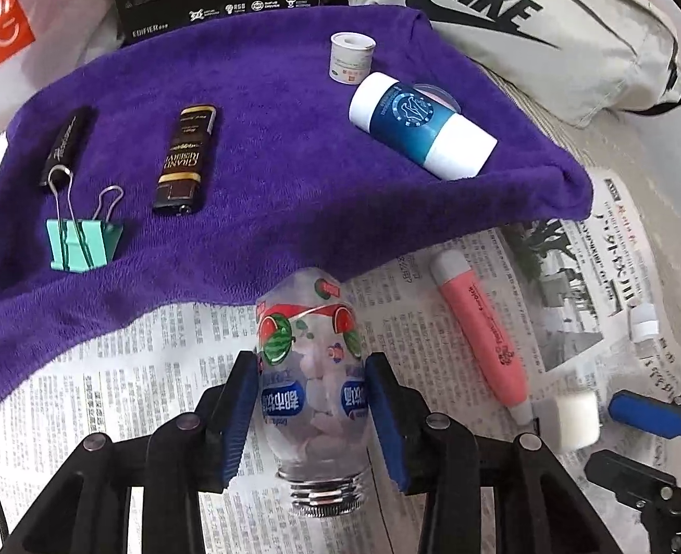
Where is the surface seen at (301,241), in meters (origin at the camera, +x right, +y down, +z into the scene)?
(-0.013, -0.012, 0.109)

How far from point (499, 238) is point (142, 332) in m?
0.18

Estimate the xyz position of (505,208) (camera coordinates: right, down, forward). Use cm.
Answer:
(8.4, -3.4, 14.4)

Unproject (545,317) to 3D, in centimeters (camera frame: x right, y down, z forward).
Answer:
(11.0, 2.1, 14.5)

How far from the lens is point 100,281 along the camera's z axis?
9.1 cm

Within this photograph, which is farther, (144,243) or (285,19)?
(285,19)

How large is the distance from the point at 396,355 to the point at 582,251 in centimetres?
14.9

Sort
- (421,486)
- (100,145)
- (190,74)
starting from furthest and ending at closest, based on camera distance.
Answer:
(190,74) → (100,145) → (421,486)

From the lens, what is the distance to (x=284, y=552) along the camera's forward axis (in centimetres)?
8.9

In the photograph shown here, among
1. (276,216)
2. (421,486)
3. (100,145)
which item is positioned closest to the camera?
(421,486)

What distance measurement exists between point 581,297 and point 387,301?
0.415ft

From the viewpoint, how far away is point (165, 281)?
103mm

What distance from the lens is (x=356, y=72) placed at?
0.18m

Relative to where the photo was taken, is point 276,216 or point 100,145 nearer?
point 276,216

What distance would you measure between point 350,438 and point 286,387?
0.03m

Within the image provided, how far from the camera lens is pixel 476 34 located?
20.8 cm

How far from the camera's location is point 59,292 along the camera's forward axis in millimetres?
86

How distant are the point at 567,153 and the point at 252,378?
0.636 ft

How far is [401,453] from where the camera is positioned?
70mm

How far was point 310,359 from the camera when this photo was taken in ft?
0.30

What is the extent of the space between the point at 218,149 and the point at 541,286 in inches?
7.58

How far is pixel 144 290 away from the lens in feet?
0.33

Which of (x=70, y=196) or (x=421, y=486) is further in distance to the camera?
(x=70, y=196)
